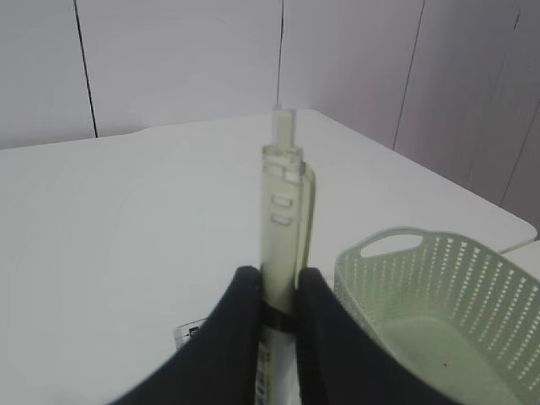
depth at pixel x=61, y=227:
53 centimetres
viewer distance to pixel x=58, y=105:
77 centimetres
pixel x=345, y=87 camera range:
105 centimetres
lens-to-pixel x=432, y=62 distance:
113 centimetres
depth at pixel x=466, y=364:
37 centimetres
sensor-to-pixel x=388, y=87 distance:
111 centimetres
